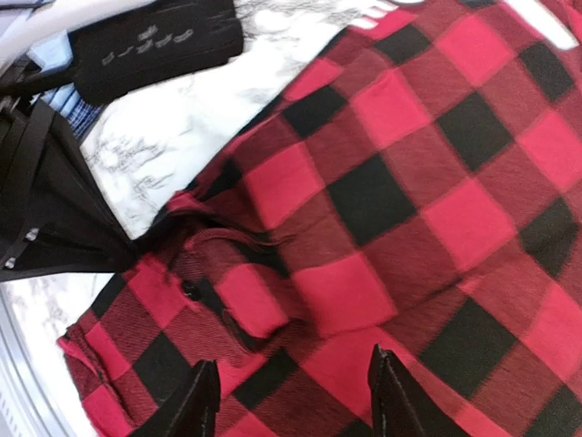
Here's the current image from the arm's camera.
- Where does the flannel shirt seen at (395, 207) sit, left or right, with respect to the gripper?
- For the flannel shirt seen at (395, 207), it's right.
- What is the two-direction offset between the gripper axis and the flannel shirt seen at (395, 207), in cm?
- It's 5.5 cm right and 2.6 cm up.
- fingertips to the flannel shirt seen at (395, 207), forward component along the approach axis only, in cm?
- Roughly 7.6 cm.
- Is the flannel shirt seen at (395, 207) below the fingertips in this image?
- No.
